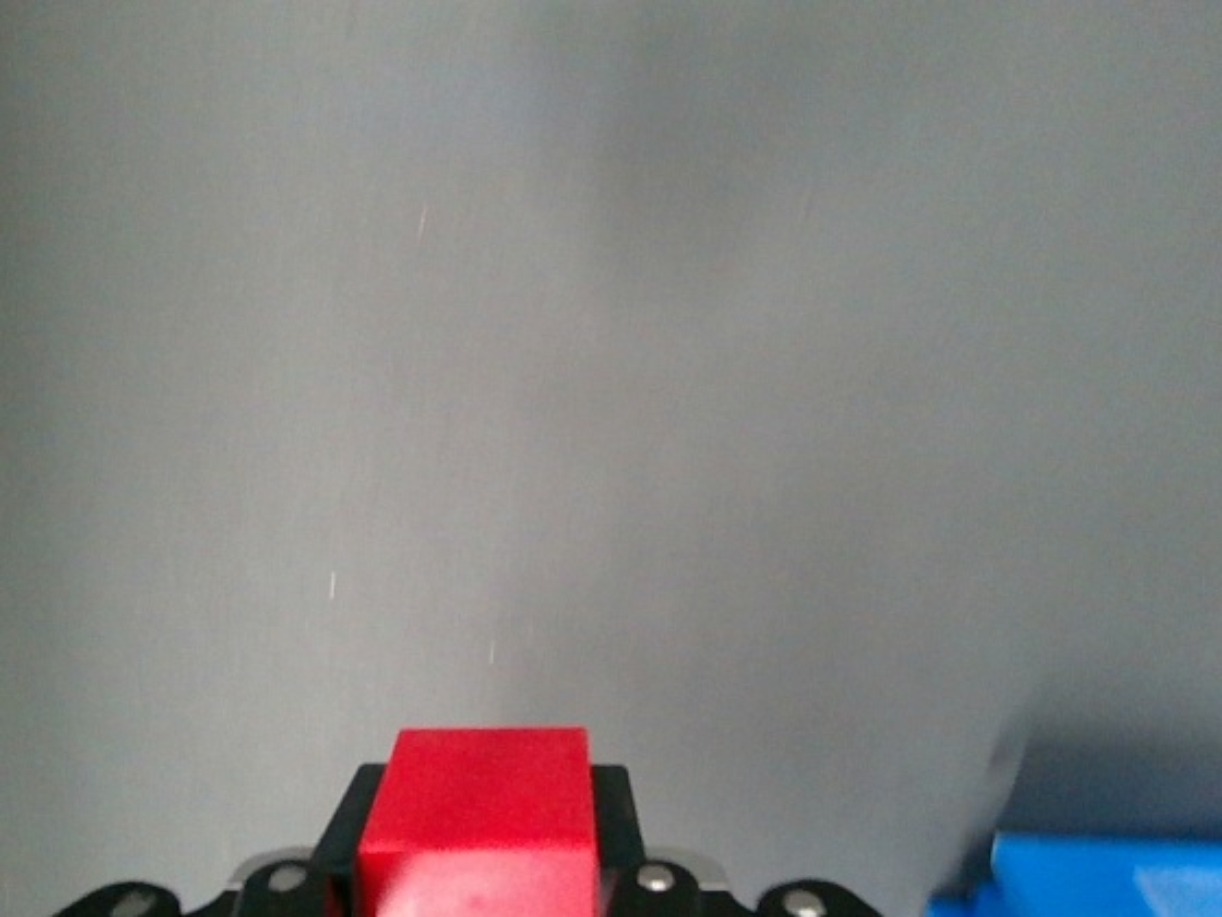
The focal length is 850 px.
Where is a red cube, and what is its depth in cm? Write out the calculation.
Position in the image: (476, 850)
Opposite edges: (361, 884), (599, 881)
Apparent size = √((599 - 361)² + (884 - 881)²) = 238 px
Physical size ≈ 3.3 cm
Depth = focal length × physical size / apparent size = 850 × 3.3 / 238 = 11.8 cm
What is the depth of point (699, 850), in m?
0.374
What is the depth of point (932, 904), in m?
0.376
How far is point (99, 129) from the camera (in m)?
0.268
